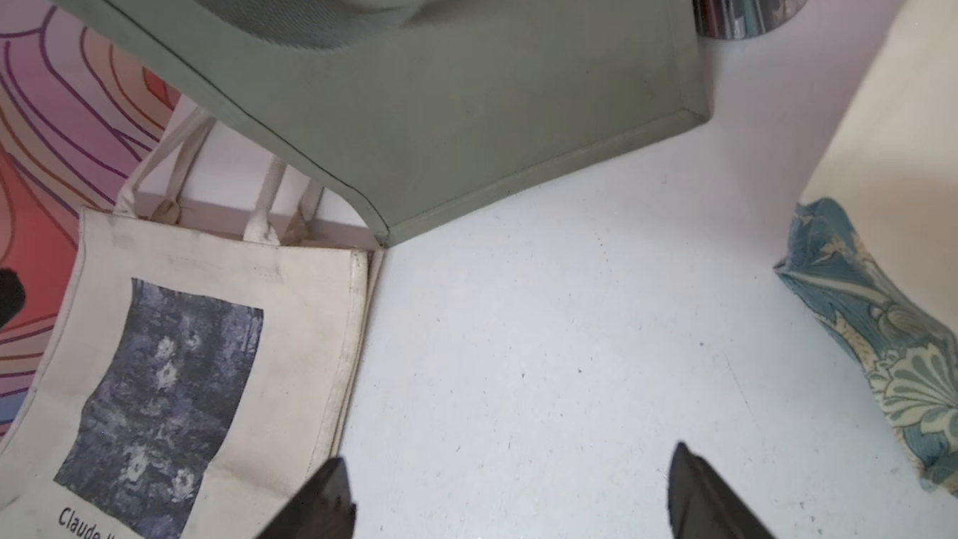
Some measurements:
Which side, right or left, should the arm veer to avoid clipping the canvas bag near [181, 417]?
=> right
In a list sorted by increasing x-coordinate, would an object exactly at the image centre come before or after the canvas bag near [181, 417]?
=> after
